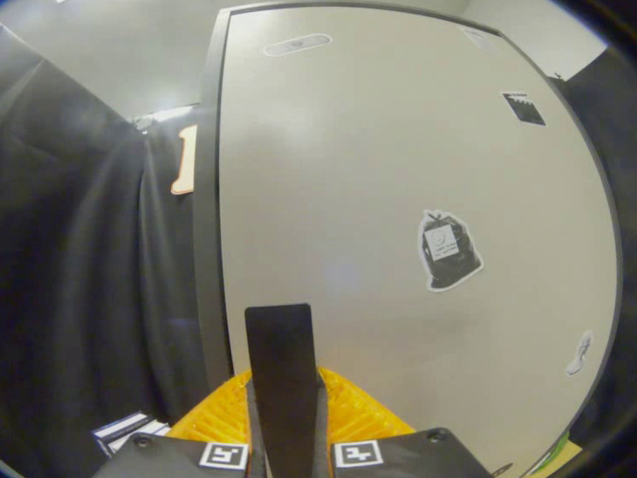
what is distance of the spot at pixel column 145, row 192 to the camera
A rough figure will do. 83 centimeters.
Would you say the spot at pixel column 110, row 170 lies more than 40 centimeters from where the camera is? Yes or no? Yes.
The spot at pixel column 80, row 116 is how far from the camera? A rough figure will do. 52 centimeters.
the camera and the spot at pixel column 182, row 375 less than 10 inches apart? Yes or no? No.
